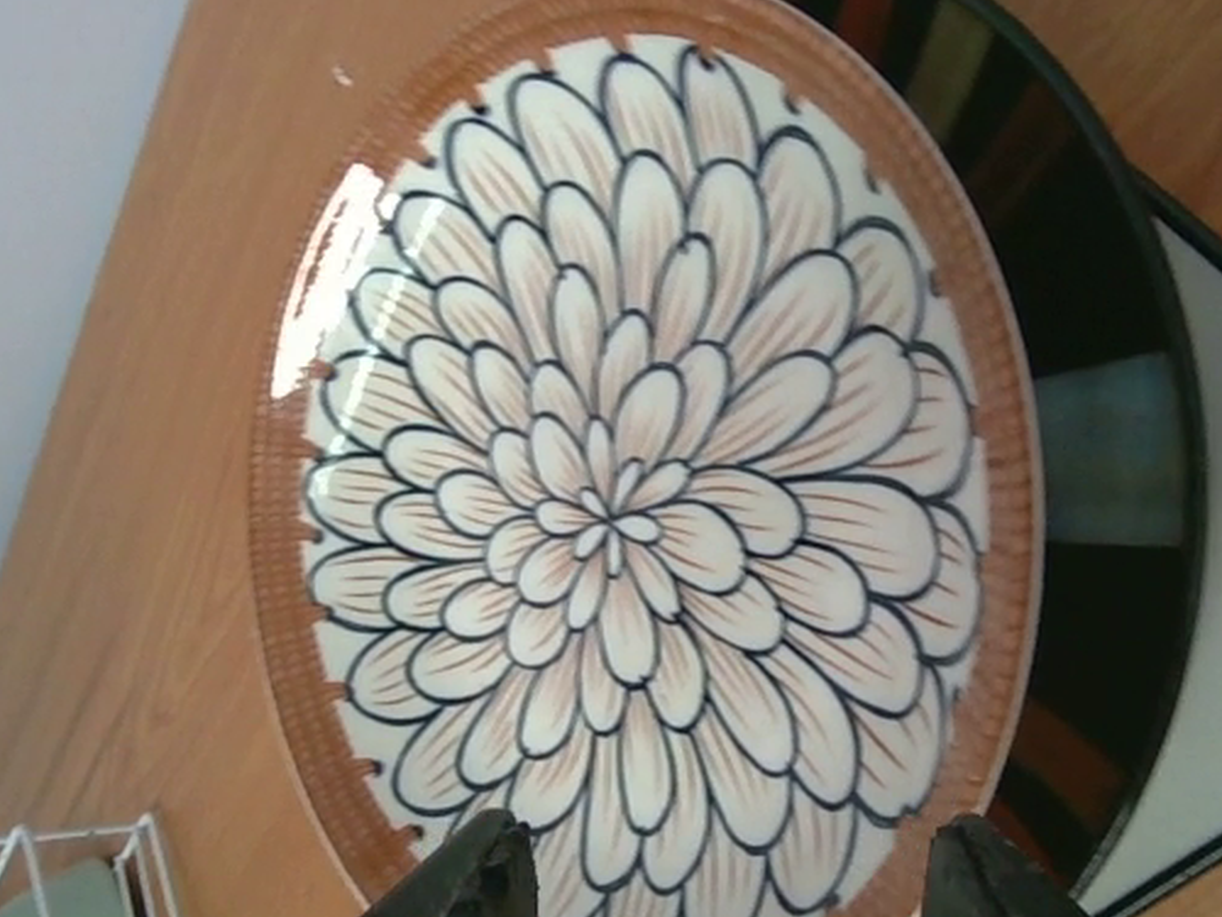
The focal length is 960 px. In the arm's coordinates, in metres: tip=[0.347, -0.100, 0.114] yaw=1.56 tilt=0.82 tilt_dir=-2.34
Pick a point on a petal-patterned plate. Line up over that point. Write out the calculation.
Petal-patterned plate: at (648, 480)
Spot straight below the gripper: (961, 756)
Offset right in the picture ≈ -0.076 m
Offset up in the picture ≈ 0.045 m
Picture right, in the arm's axes = (cos(yaw), sin(yaw)) = (cos(1.56), sin(1.56)) = (0.011, 1.000)
Picture up, in the arm's axes = (-sin(yaw), cos(yaw)) = (-1.000, 0.011)
Move = offset right × picture right + offset up × picture up = -0.076 × (0.011, 1.000) + 0.045 × (-1.000, 0.011) = (-0.046, -0.076) m
Goal = tip + move = (0.347, -0.100) + (-0.046, -0.076) = (0.301, -0.176) m
Distance to move = √((-0.046)² + (-0.076)²) = 0.089 m
Already lined up (within 0.02 m)? 0.089 ≥ 0.02, so no
